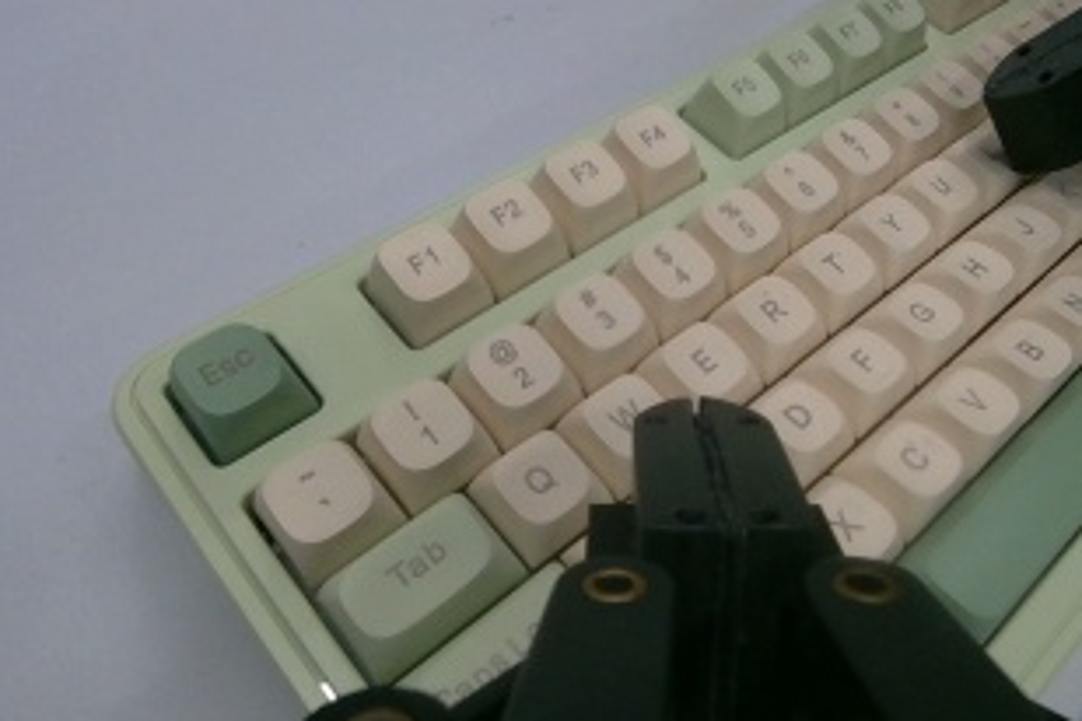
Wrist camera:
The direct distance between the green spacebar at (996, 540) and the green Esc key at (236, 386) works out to 5.0 inches.
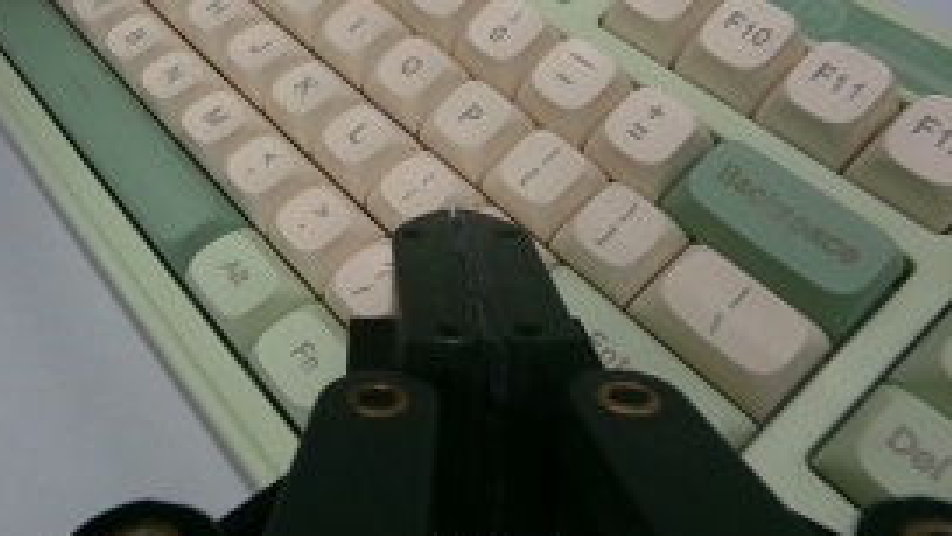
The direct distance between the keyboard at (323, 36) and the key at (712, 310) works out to 4.0 inches.
